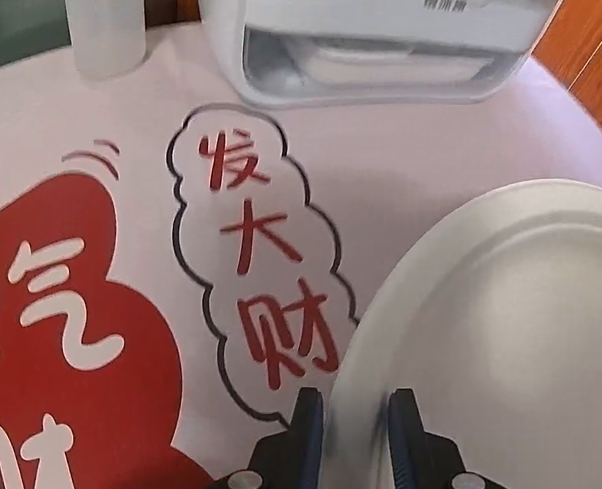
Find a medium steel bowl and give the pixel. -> No medium steel bowl in view
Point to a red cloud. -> column 5, row 311
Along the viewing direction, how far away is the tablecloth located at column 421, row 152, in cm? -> 29.3
